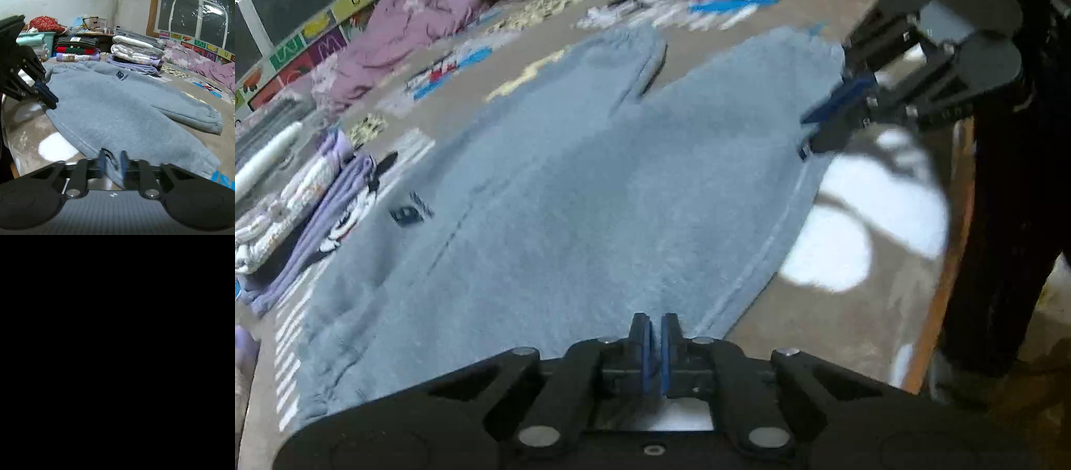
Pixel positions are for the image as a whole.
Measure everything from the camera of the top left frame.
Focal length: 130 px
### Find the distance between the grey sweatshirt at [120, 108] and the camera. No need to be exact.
23 centimetres

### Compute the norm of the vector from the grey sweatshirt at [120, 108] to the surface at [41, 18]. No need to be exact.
154 centimetres

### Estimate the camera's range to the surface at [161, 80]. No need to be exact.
50 centimetres

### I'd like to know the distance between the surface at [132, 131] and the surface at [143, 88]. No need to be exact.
20 centimetres

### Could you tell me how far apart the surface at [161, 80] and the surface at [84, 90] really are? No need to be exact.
34 centimetres

